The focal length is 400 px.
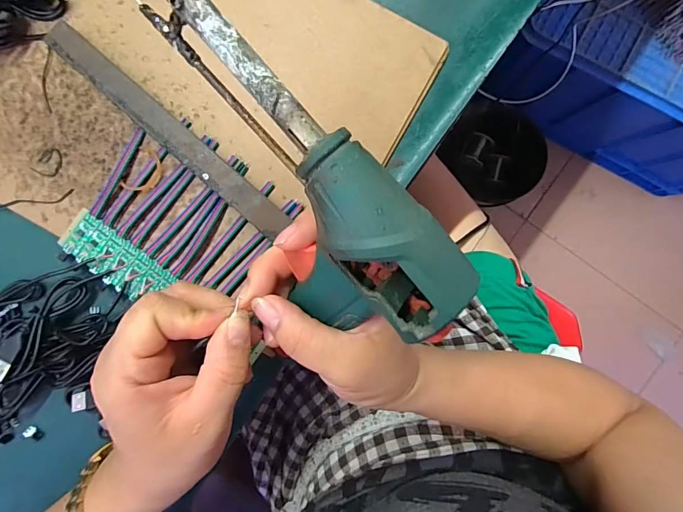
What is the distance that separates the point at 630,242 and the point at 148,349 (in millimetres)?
1254

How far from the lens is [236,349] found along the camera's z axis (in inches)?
7.69

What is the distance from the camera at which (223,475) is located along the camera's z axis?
2.884 ft

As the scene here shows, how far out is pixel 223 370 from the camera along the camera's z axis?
19.0 cm

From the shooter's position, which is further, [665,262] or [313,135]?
[665,262]

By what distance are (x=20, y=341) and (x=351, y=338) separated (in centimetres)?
23.5

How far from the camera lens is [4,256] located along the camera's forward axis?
290 mm

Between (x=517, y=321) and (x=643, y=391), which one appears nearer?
(x=517, y=321)

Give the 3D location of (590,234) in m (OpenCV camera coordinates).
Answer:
(0.652, -0.058, 1.081)

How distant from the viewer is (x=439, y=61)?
28.9 centimetres

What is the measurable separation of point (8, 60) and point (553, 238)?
1.12 meters

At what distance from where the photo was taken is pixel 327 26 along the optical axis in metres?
0.29

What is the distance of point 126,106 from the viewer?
27.1 centimetres

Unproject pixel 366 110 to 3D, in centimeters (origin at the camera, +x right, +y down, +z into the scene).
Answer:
(1.8, -10.5, 29.0)

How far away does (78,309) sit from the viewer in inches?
11.61

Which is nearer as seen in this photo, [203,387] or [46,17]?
[203,387]

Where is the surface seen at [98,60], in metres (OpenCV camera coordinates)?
(-0.168, -0.134, 0.268)

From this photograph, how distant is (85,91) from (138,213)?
0.10 metres

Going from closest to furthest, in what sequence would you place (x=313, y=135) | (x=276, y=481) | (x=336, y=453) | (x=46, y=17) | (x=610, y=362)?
(x=313, y=135), (x=46, y=17), (x=336, y=453), (x=276, y=481), (x=610, y=362)

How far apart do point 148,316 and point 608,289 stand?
116.0 centimetres

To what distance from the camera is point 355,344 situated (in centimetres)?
20.2

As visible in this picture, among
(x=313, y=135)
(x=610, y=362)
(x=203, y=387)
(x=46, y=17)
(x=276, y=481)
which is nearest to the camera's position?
(x=313, y=135)

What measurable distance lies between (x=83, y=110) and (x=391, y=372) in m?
0.28
